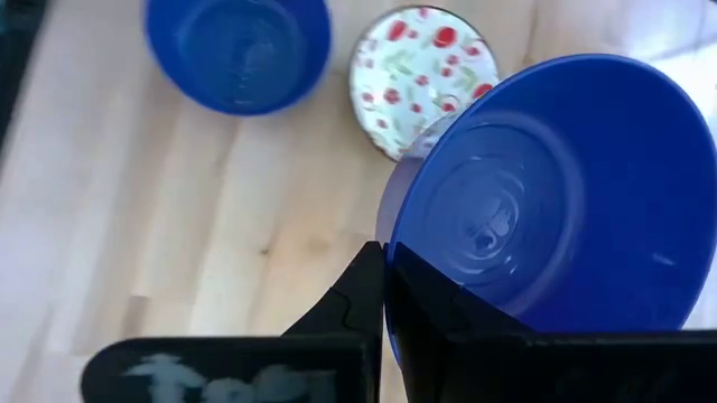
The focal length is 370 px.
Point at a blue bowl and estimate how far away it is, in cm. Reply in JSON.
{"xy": [240, 49], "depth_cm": 28.0}
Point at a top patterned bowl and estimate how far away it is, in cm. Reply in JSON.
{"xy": [424, 71], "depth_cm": 30.4}
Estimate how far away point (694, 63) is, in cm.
40.4
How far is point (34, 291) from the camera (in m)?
0.25
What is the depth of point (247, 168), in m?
0.28
